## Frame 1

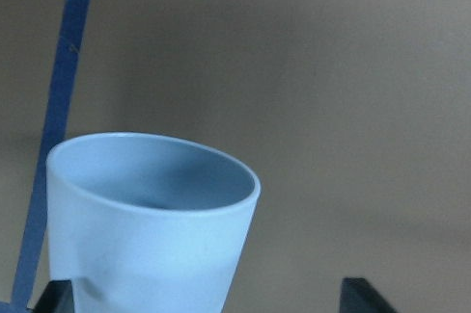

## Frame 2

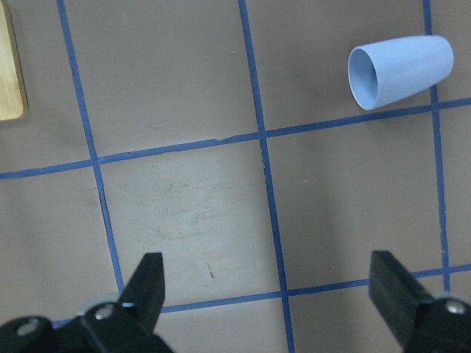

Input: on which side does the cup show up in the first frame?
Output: left
